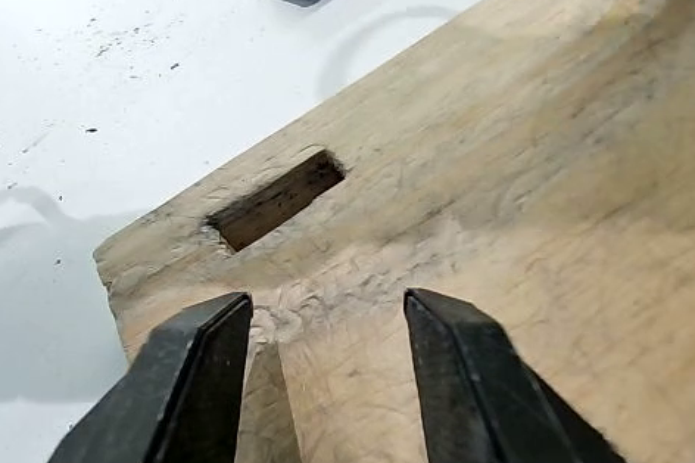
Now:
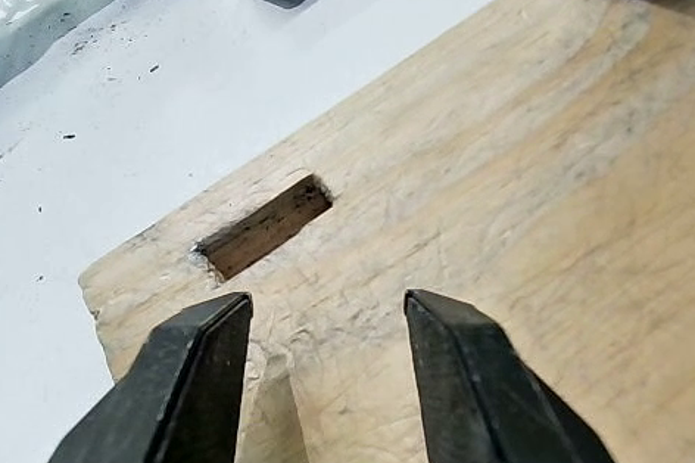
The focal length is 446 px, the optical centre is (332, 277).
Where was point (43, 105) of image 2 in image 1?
[68, 102]
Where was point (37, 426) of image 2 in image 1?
[49, 400]
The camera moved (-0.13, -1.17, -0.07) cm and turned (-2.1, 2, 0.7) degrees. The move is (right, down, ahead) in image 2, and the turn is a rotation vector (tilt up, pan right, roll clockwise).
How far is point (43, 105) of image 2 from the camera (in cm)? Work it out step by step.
In image 1: (68, 102)
Lens distortion: small
Corrected for the turn = (68, 102) rotated by (2.1, -2, -0.7) degrees = (40, 82)
Parallax in y = 82 - 105 = -23 px
Pixels from centre = 82 - 277 = -195 px
Depth = (focal length * move down - pixels from centre * move ahead) / parallax = (446 * (-1.17) - (-195) * (-0.07)) / (-23) = (-521.82 - 13.65) / (-23) = -535.47 / (-23) = 23.3 cm
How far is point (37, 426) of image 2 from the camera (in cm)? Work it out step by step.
In image 1: (49, 400)
Lens distortion: small
Corrected for the turn = (49, 400) rotated by (2.1, -2, -0.7) degrees = (31, 389)
Parallax in y = 389 - 426 = -37 px
Pixels from centre = 389 - 277 = 112 px
Depth = (focal length * move down - pixels from centre * move ahead) / parallax = (446 * (-1.17) - 112 * (-0.07)) / (-37) = (-521.82 - (-7.84)) / (-37) = -513.98 / (-37) = 13.9 cm
